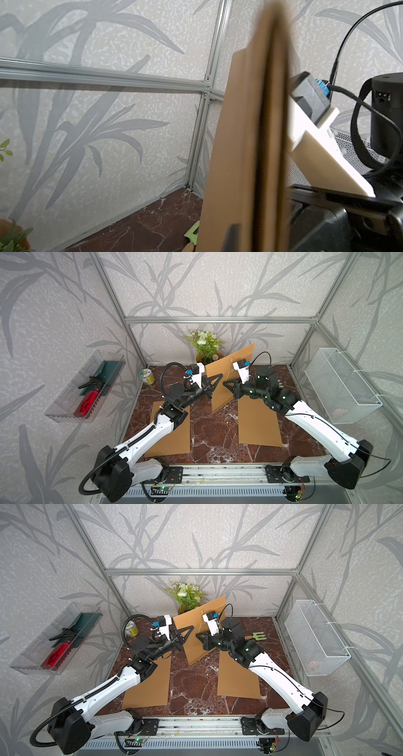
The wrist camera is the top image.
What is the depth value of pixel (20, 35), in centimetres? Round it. Depth: 44 centimetres.
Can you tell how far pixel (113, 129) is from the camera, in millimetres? It's about 640 millimetres away.
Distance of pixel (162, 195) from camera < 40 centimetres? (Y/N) N
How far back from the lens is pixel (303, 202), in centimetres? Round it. It's 14 centimetres away.
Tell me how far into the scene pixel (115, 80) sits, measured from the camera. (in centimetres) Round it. Its depth is about 55 centimetres.
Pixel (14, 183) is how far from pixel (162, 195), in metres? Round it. Straight line: 0.42 metres.
